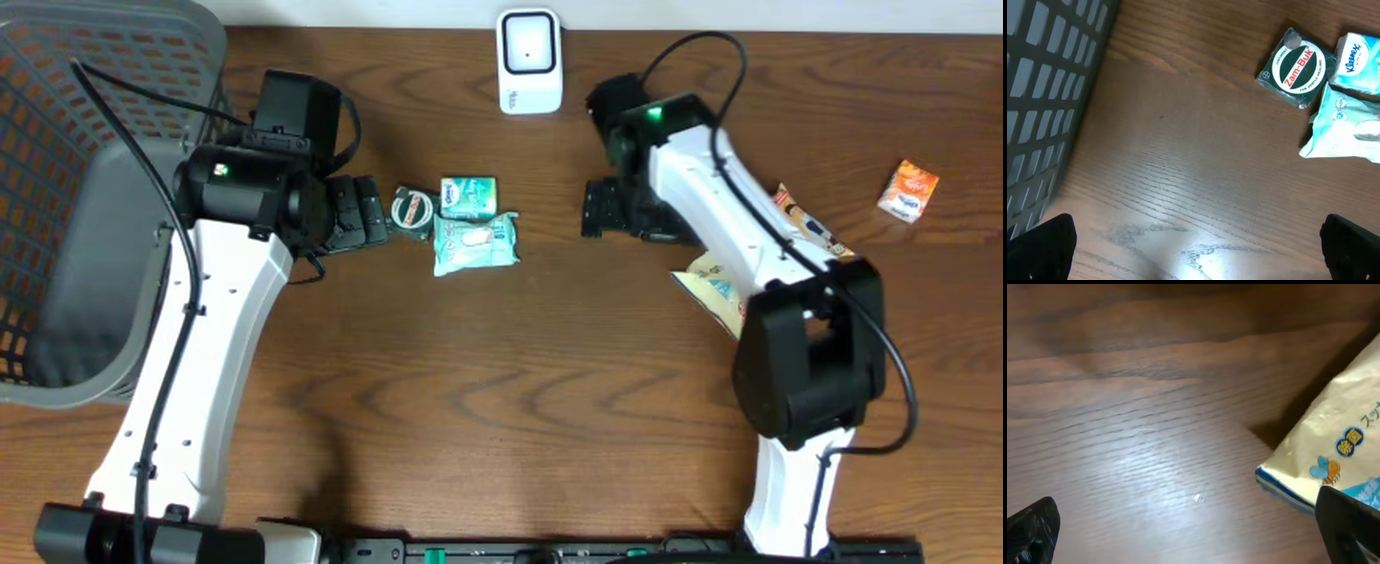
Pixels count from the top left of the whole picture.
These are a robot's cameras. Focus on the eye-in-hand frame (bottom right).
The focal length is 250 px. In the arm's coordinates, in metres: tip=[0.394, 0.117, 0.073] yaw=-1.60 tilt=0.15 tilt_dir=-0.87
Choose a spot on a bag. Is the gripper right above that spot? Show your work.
Bag: at (1370, 439)
Where the gripper would land: (1168, 437)
Error right in the picture ~ 0.122 m
Error up in the picture ~ 0.005 m
Picture right, in the arm's axes = (cos(yaw), sin(yaw)) = (cos(-1.60), sin(-1.60)) = (-0.029, -1.000)
Picture up, in the arm's axes = (-sin(yaw), cos(yaw)) = (1.000, -0.029)
Move = error right * picture right + error up * picture up = 0.122 * (-0.029, -1.000) + 0.005 * (1.000, -0.029) = (0.001, -0.122) m
New position = tip + move = (0.394, 0.117) + (0.001, -0.122) = (0.395, -0.005) m
Distance to move = sqrt(0.001**2 + (-0.122)**2) = 0.122 m
Lined up (within 0.02 m)? 0.122 >= 0.02, so no
